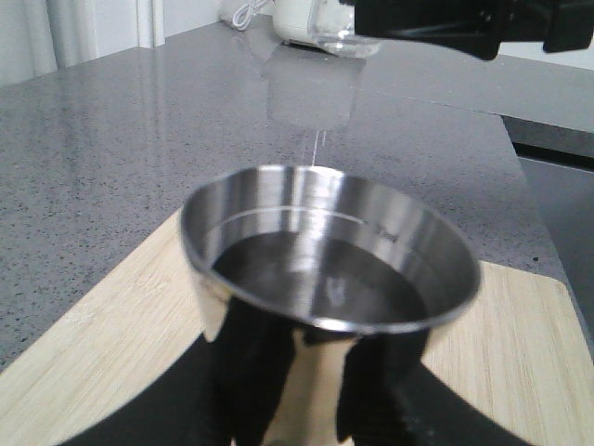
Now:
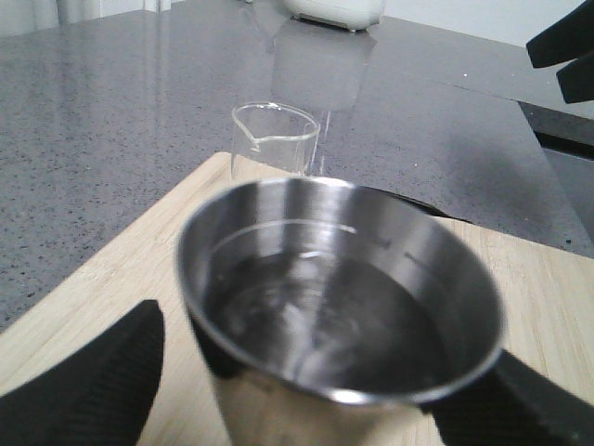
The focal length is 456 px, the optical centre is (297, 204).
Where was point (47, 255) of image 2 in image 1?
[40, 300]
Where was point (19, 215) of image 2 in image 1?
[15, 263]
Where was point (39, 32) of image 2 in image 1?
[38, 78]
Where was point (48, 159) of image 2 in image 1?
[43, 206]
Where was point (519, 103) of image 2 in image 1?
[502, 117]
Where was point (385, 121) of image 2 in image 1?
[366, 146]
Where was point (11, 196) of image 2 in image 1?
[9, 245]
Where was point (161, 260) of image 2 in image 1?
[139, 302]
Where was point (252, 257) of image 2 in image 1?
moved
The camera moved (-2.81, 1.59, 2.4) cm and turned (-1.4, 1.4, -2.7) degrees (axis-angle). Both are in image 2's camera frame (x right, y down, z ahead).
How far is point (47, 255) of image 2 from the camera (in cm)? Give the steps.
In image 1: (40, 300)
Lens distortion: small
Corrected for the turn = (40, 300) rotated by (1.4, -1.4, 2.7) degrees = (22, 277)
Parallax in x = 22 - 47 = -25 px
Pixels from centre = 22 - 297 = -275 px
Depth = (focal length · move right - pixels from centre · move ahead) / parallax = (456 · (-2.81) - (-275) · 2.4) / (-25) = (-1281.36 - (-660)) / (-25) = -621.36 / (-25) = 24.9 cm
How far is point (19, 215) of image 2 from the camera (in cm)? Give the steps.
In image 1: (15, 263)
Lens distortion: small
Corrected for the turn = (15, 263) rotated by (1.4, -1.4, 2.7) degrees = (-2, 239)
Parallax in y = 239 - 215 = 24 px
Pixels from centre = 239 - 204 = 35 px
Depth = (focal length · move down - pixels from centre · move ahead) / parallax = (456 · 1.59 - 35 · 2.4) / 24 = (725.04 - 84) / 24 = 641.04 / 24 = 26.7 cm
